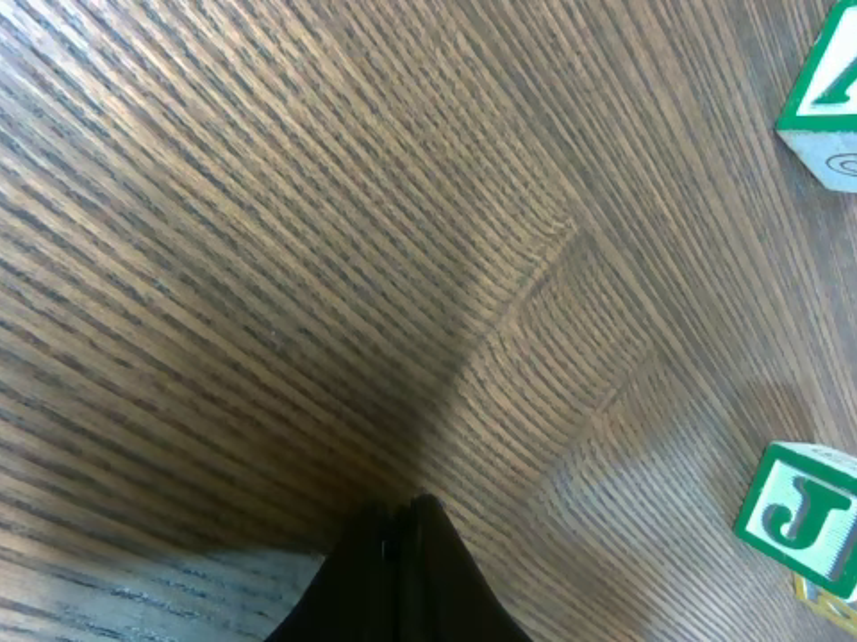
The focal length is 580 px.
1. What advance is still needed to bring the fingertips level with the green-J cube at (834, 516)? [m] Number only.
0.037
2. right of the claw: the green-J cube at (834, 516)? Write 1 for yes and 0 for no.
1
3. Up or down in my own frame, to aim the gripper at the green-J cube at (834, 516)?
down
